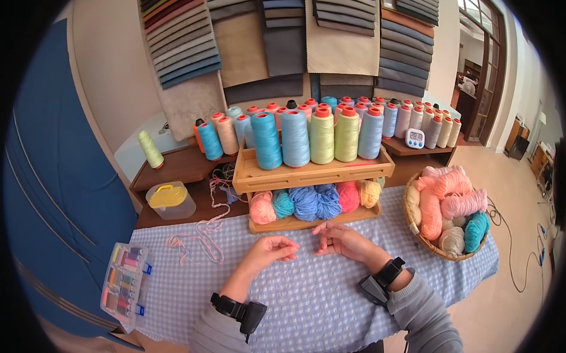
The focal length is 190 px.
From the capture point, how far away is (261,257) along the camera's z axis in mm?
326

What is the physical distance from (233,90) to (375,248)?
0.551 m

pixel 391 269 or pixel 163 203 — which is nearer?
pixel 391 269

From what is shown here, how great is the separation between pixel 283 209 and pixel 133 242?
1.639ft

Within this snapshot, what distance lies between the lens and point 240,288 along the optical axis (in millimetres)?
291

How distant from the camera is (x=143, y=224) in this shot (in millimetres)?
473

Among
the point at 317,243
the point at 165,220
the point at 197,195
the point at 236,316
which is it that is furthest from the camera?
the point at 197,195

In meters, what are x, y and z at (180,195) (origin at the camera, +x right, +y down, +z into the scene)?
(-0.279, 0.050, 0.447)

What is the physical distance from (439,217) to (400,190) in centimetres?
16.4

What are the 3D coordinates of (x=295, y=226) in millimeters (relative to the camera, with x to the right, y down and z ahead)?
(29, 118, 428)

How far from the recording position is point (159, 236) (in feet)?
1.431

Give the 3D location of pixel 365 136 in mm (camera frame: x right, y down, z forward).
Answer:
(166, -82, 344)

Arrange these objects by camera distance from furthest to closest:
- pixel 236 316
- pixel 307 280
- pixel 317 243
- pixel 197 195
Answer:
1. pixel 197 195
2. pixel 317 243
3. pixel 307 280
4. pixel 236 316

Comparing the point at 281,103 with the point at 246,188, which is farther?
the point at 281,103

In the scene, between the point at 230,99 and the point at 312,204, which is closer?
the point at 312,204

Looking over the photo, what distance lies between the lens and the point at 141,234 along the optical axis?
1.445 feet

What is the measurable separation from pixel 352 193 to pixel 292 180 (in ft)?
0.505

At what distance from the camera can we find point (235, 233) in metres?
0.437

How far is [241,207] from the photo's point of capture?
1.626ft

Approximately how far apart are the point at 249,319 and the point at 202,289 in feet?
0.468

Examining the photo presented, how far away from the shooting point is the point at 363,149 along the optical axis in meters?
0.361

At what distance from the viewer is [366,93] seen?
1.700 feet

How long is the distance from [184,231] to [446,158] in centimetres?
92.6
